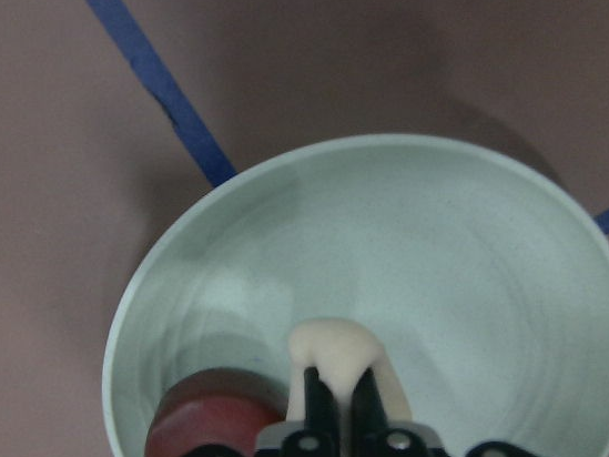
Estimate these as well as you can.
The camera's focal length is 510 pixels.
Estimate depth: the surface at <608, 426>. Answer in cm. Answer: Maybe 20.7 centimeters.
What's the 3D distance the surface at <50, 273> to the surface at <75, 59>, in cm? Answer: About 8.1 centimeters apart.
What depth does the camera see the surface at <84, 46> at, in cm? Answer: The camera is 17.0 centimeters from the surface at <84, 46>.
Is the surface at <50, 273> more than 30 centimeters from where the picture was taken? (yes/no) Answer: No.
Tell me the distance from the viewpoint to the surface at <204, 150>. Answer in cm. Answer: Estimated at 18.4 centimeters.
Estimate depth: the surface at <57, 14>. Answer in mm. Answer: About 166 millimeters from the camera.
